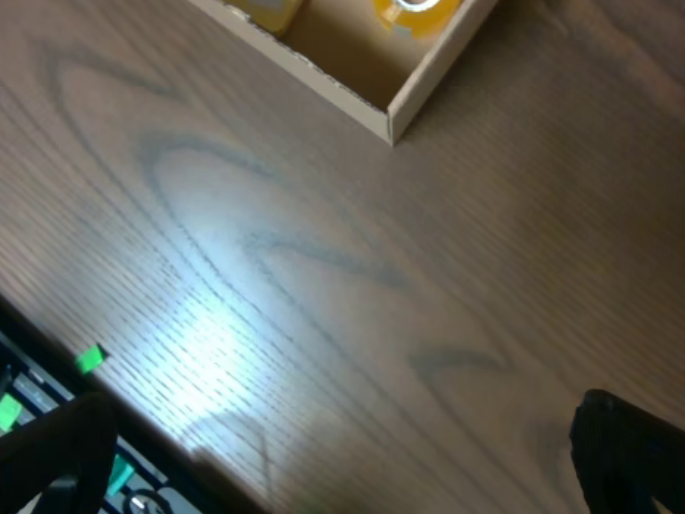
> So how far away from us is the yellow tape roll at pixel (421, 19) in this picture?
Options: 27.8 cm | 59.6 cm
27.8 cm
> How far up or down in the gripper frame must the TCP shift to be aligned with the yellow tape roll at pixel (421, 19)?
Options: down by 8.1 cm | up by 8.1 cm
up by 8.1 cm
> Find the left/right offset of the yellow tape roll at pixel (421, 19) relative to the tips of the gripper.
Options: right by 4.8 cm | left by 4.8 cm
right by 4.8 cm
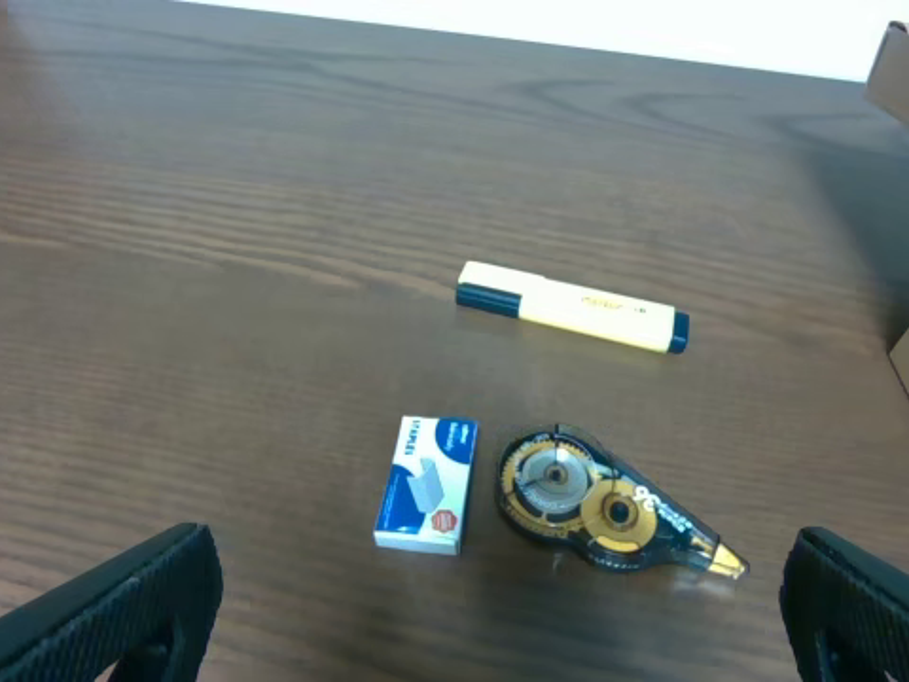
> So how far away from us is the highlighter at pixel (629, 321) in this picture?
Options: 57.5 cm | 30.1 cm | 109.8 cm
30.1 cm
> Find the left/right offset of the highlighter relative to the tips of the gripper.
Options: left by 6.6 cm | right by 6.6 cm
right by 6.6 cm
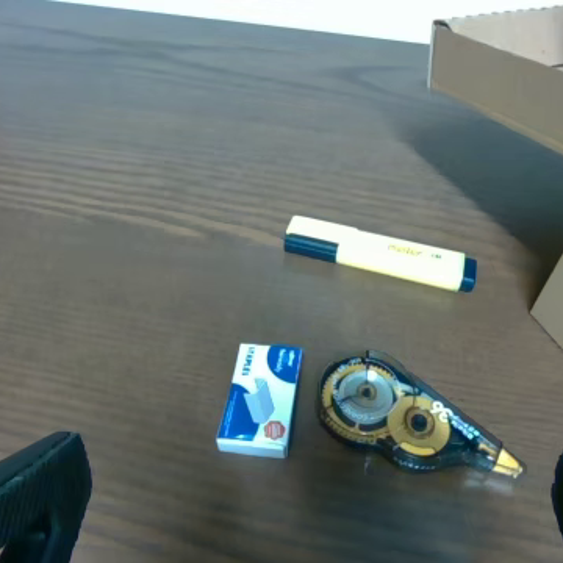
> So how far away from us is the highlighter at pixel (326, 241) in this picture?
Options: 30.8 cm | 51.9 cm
30.8 cm
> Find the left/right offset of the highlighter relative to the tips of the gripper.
Right by 0.5 cm.
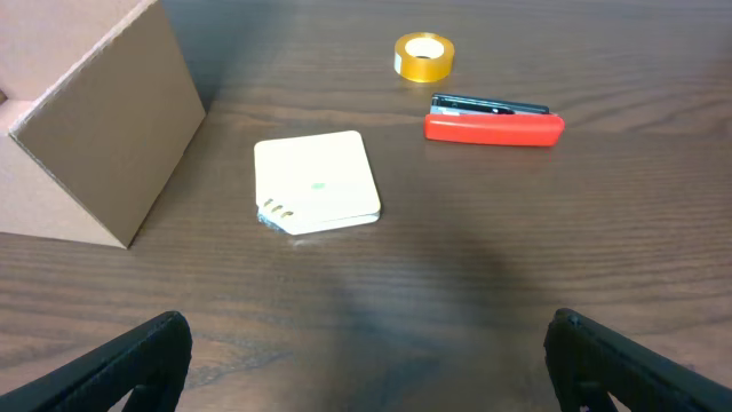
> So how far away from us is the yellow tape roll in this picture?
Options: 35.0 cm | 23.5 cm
35.0 cm
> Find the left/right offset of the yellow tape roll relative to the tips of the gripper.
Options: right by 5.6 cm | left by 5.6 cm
right by 5.6 cm
